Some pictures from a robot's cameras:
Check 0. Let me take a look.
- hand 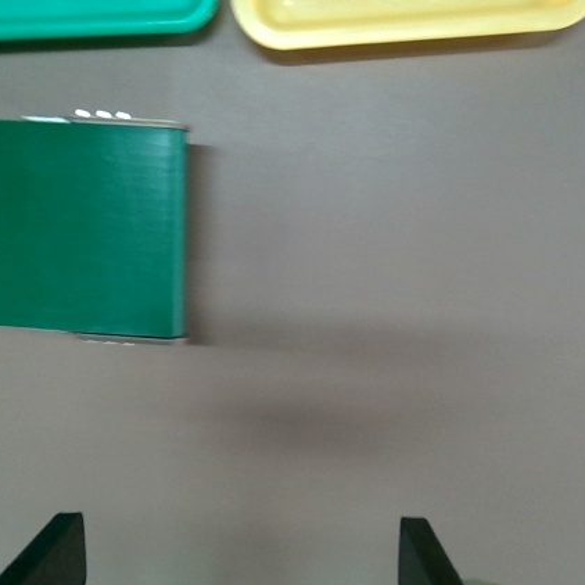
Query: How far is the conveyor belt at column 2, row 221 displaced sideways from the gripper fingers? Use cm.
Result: Just about 19.1 centimeters left.
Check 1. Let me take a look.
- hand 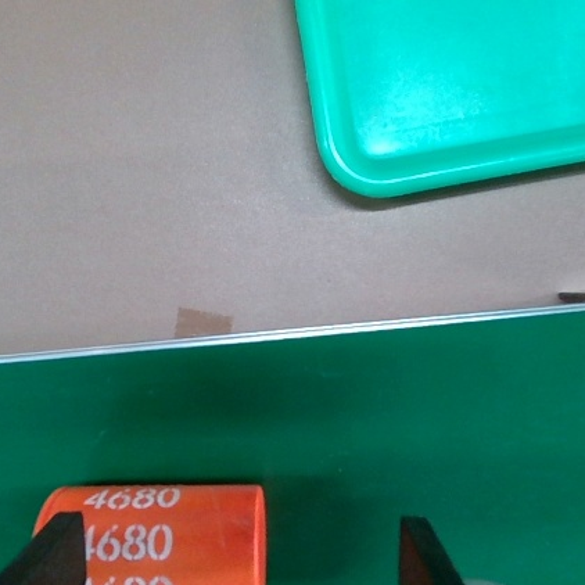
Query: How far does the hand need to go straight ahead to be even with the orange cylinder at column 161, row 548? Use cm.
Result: It's 2.4 centimeters.
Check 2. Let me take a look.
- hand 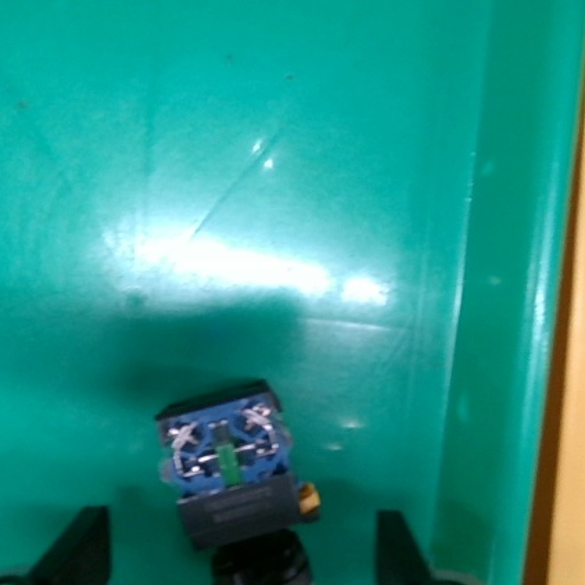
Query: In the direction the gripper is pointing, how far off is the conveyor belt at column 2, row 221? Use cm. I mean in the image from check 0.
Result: Something like 24.1 centimeters.
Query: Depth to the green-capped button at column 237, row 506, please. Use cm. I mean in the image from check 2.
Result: Depth: 14.8 centimeters.
